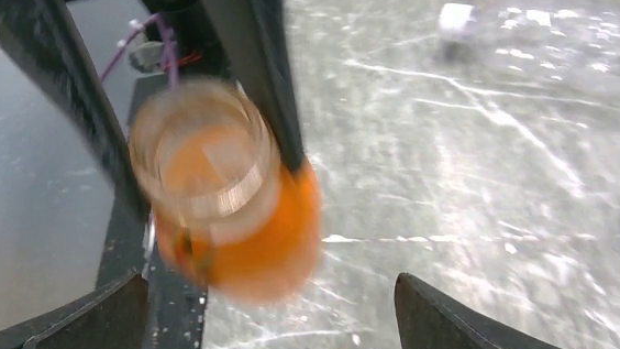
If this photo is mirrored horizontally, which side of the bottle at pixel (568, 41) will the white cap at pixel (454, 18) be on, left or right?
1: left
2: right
2

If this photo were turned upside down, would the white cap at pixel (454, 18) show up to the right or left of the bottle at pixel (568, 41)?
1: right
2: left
1

